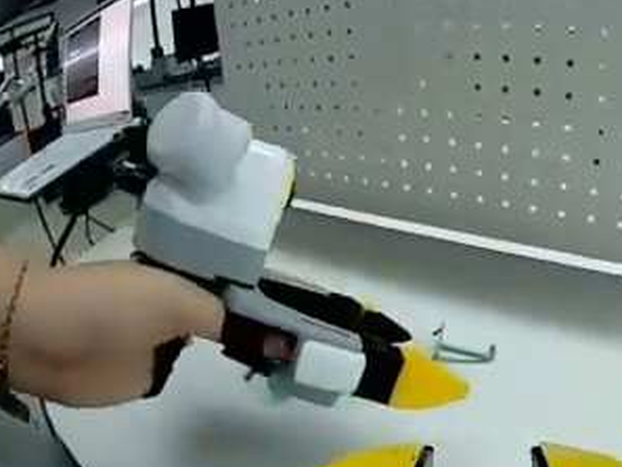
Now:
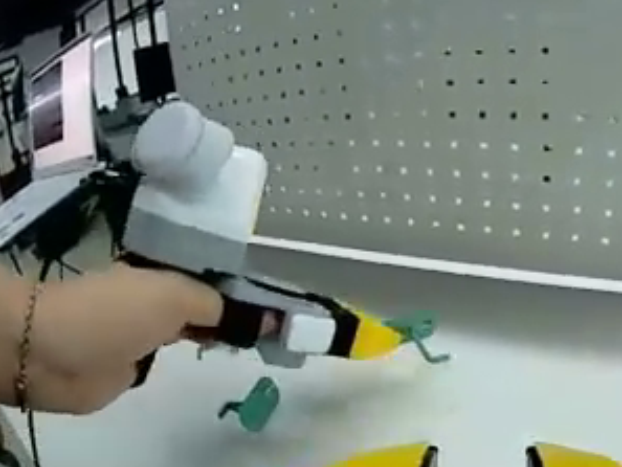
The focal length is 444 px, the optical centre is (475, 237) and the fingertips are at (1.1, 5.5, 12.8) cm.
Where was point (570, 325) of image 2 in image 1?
[605, 313]
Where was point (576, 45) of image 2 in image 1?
out of view
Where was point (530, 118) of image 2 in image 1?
[583, 100]
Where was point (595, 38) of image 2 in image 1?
out of view
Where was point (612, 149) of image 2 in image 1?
out of view
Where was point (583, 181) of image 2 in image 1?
out of view
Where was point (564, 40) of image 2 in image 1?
[621, 25]
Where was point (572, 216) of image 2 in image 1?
[619, 203]
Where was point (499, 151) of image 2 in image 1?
[550, 131]
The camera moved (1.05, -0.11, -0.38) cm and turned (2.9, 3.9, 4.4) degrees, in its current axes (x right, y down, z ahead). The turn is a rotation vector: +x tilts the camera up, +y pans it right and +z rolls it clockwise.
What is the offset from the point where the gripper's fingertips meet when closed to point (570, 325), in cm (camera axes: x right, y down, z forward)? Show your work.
In image 1: (605, 313)
Lens distortion: too large to triangulate
Depth ≈ 34.6 cm
Right of the camera ≈ 7.7 cm
Down from the camera ≈ 7.0 cm
From the fingertips = (right, down, depth) − fingertips = (7.7, 7.0, 34.6) − (1.1, 5.5, 12.8) = (6.6, 1.5, 21.8) cm
Is that point where the fingertips would close? no
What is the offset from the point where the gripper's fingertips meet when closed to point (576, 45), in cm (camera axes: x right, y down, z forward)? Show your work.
In image 1: out of view, so can't triangulate
Depth ≈ 29.4 cm
Right of the camera ≈ 7.4 cm
Down from the camera ≈ -14.0 cm
From the fingertips = (right, down, depth) − fingertips = (7.4, -14.0, 29.4) − (1.1, 5.5, 12.8) = (6.3, -19.5, 16.6) cm
Is that point where the fingertips would close? no
